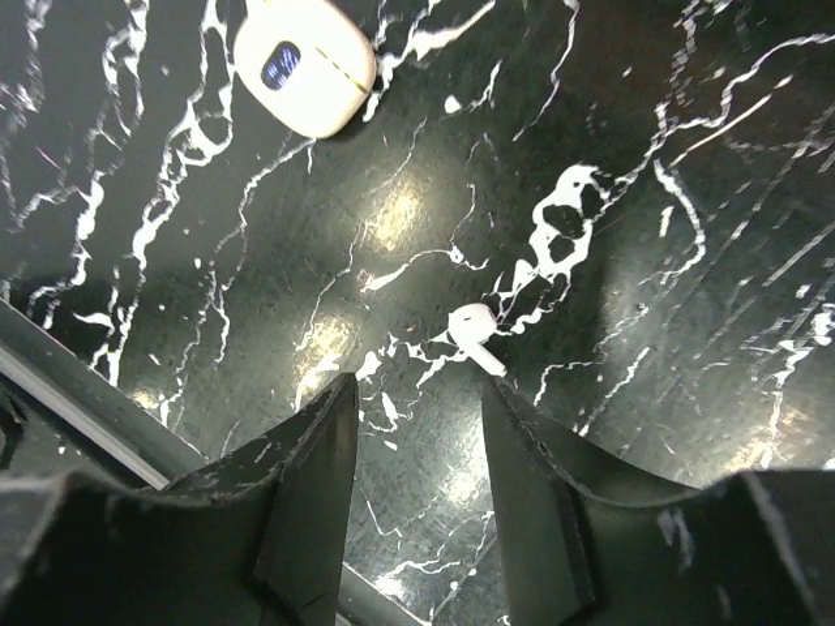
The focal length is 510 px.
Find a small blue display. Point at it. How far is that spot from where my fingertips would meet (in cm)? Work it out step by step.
Where the fingertips would meet: pixel (416, 385), depth ≈ 14.9 cm
Small blue display: pixel (285, 58), depth ≈ 18.7 cm
Forward = object depth − fingertip depth = 18.7 − 14.9 = 3.8 cm
Right of the fingertips ≈ -4.9 cm
Down from the fingertips ≈ -11.6 cm
Distance = √(forward² + right² + down²) = √(3.8² + (-4.9)² + (-11.6)²) = 13.2 cm
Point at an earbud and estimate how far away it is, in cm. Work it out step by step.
Pixel: (471, 322)
Edges: (467, 306), (480, 366)
Size in the image = √((480 − 467)² + (366 − 306)²) = 61 px
Physical size ≈ 2.5 cm
Distance = focal length × physical size ÷ size in the image = 510 × 2.5 ÷ 61 = 20.9 cm
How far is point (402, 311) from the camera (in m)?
0.21
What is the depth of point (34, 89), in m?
0.24
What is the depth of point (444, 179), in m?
0.20
